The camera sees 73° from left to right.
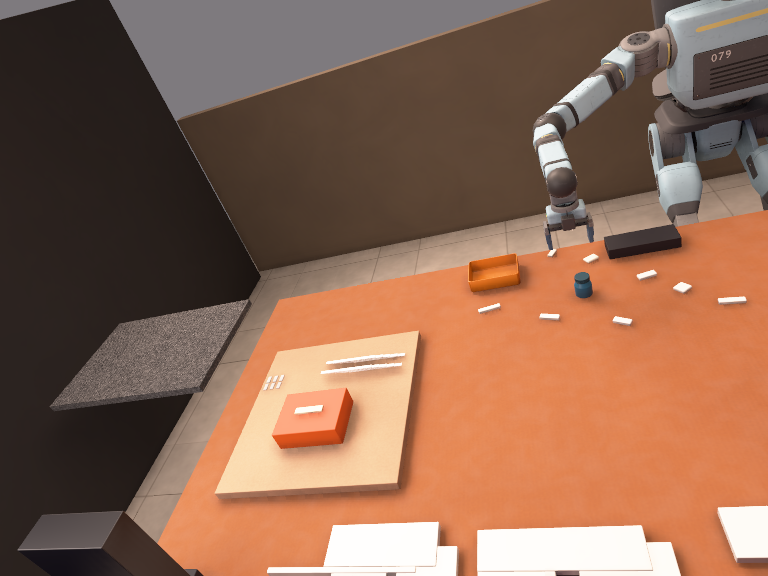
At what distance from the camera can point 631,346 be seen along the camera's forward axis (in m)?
1.306

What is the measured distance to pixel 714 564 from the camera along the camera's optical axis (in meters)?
0.876

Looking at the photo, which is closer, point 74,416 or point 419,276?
point 419,276

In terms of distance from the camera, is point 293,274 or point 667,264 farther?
point 293,274

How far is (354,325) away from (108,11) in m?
2.420

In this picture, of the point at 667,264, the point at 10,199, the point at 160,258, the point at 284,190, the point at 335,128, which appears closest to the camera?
the point at 667,264

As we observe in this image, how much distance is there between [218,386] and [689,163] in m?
2.531

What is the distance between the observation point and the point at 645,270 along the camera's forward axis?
1.515 metres

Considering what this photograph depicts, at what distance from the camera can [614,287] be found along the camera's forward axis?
4.918 feet

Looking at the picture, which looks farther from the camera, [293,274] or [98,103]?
[293,274]

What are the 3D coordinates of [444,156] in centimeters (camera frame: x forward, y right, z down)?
(320.7, 37.2, -80.8)

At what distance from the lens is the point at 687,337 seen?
127.3 cm

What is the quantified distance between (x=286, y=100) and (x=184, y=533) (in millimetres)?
2545

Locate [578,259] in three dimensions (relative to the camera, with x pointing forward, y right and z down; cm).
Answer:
(165.6, 61.8, -9.0)

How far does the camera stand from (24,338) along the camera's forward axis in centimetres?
209.3

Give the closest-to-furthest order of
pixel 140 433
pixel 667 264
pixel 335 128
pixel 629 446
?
1. pixel 629 446
2. pixel 667 264
3. pixel 140 433
4. pixel 335 128

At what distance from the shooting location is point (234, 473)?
4.434 ft

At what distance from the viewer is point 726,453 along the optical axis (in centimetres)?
101.8

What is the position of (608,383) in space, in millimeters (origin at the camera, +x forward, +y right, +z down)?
(1239, 533, 227)

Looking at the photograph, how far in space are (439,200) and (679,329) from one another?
2.226 meters

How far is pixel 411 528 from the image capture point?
1.081 meters

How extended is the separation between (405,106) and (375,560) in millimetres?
2581

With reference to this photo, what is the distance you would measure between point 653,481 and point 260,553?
846mm
